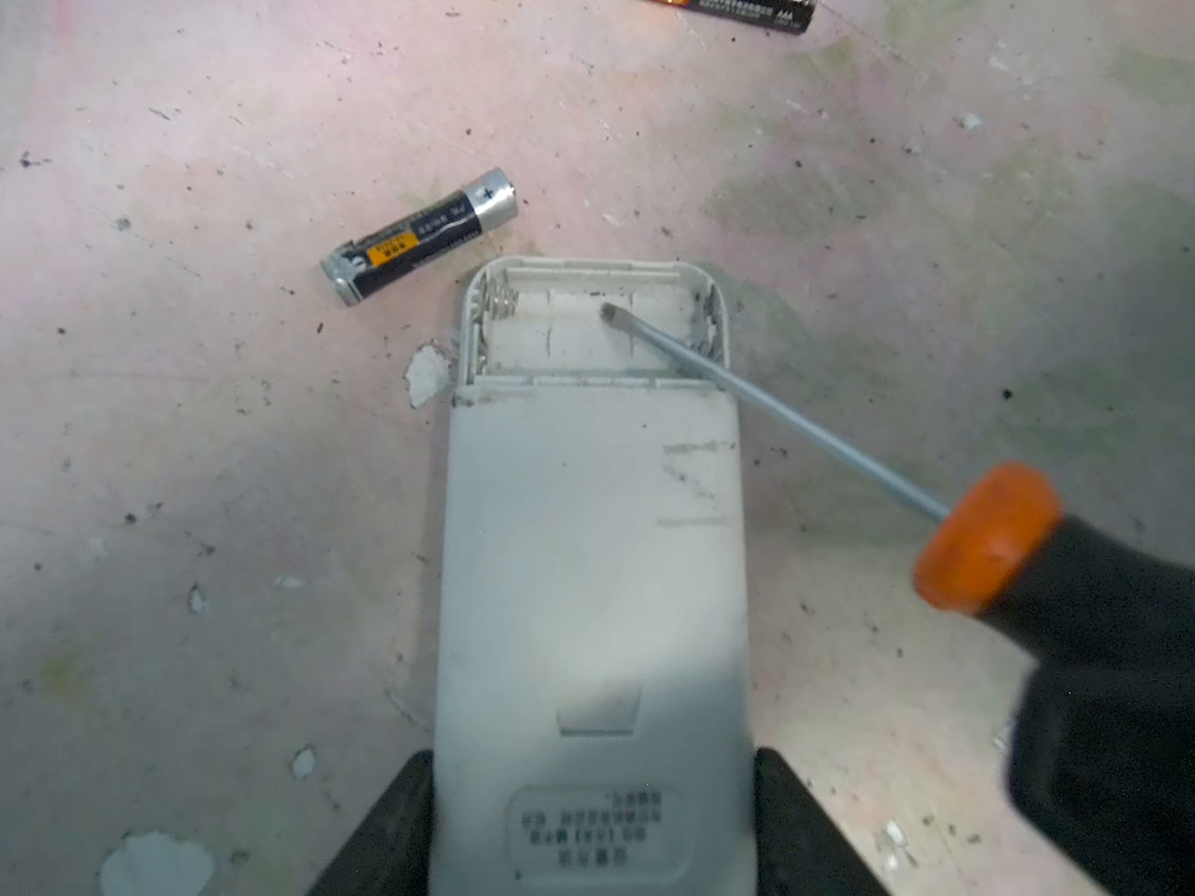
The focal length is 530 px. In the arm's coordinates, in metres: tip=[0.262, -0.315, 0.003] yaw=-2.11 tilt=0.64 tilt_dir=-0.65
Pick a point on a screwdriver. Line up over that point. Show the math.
Screwdriver: at (1016, 567)
Spot straight below the gripper: (586, 775)
Gap right in the picture: about 0.041 m
Gap up in the picture: about 0.033 m
Picture right, in the arm's axes = (cos(yaw), sin(yaw)) = (cos(-2.11), sin(-2.11)) = (-0.513, -0.858)
Picture up, in the arm's axes = (-sin(yaw), cos(yaw)) = (0.858, -0.513)
Move = gap right * picture right + gap up * picture up = 0.041 * (-0.513, -0.858) + 0.033 * (0.858, -0.513) = (0.007, -0.052) m
Target = tip + move = (0.262, -0.315) + (0.007, -0.052) = (0.269, -0.367) m
Length of the move = sqrt(0.007^2 + (-0.052)^2) = 0.052 m
Lined up before the move (within 0.02 m)? 0.052 >= 0.02, so no
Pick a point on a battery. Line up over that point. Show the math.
Battery: at (367, 262)
Spot straight below the gripper: (586, 775)
Gap right in the picture: about -0.043 m
Gap up in the picture: about 0.090 m
Picture right, in the arm's axes = (cos(yaw), sin(yaw)) = (cos(-2.11), sin(-2.11)) = (-0.513, -0.858)
Picture up, in the arm's axes = (-sin(yaw), cos(yaw)) = (0.858, -0.513)
Move = gap right * picture right + gap up * picture up = -0.043 * (-0.513, -0.858) + 0.090 * (0.858, -0.513) = (0.099, -0.009) m
Target = tip + move = (0.262, -0.315) + (0.099, -0.009) = (0.361, -0.324) m
Length of the move = sqrt(0.099^2 + (-0.009)^2) = 0.099 m
Lined up before the move (within 0.02 m)? 0.099 >= 0.02, so no
